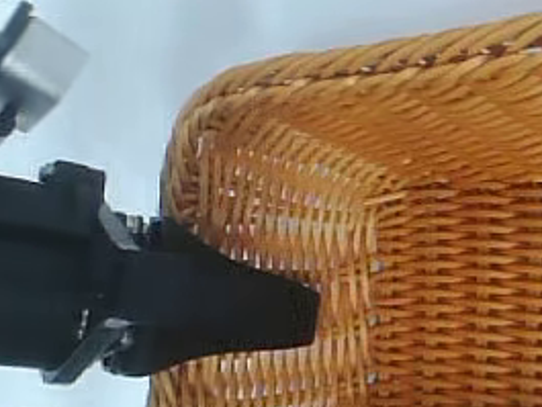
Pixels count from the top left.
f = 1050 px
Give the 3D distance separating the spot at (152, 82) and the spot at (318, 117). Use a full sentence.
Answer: A string stretched from the spot at (152, 82) to the spot at (318, 117) would measure 210 mm.
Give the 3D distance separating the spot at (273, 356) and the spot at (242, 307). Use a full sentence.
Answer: A string stretched from the spot at (273, 356) to the spot at (242, 307) would measure 38 mm.
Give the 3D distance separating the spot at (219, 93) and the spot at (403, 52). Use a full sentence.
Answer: A string stretched from the spot at (219, 93) to the spot at (403, 52) would measure 77 mm.
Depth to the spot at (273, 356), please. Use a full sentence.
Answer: From the viewpoint of this photo, the spot at (273, 356) is 361 mm away.
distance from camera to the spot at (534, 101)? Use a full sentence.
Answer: The camera is separated from the spot at (534, 101) by 273 mm.
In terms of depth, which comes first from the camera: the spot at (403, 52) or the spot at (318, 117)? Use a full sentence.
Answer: Of the spot at (403, 52) and the spot at (318, 117), the shallower in depth is the spot at (403, 52).
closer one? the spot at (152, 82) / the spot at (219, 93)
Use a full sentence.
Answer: Checking the spot at (152, 82) against the spot at (219, 93), the one with less depth is the spot at (219, 93).
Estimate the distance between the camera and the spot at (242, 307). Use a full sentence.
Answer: From the lens, the spot at (242, 307) is about 330 mm away.
